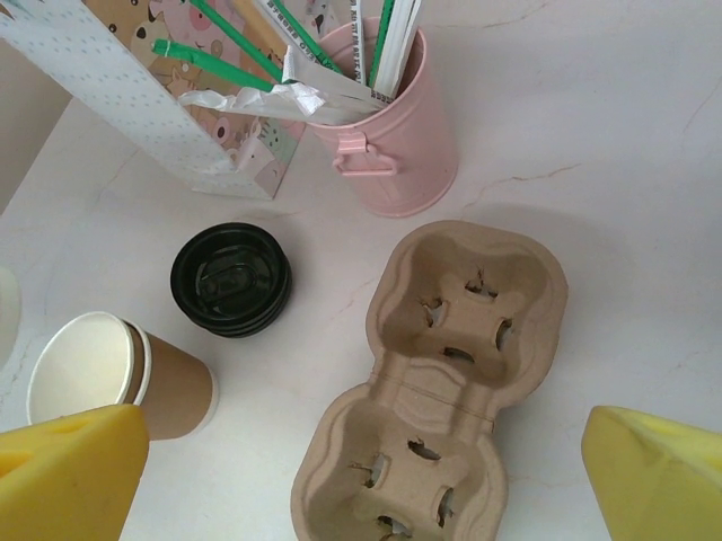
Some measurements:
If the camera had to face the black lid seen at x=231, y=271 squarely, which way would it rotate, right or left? left
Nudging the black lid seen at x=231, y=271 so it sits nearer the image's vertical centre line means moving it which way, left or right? right
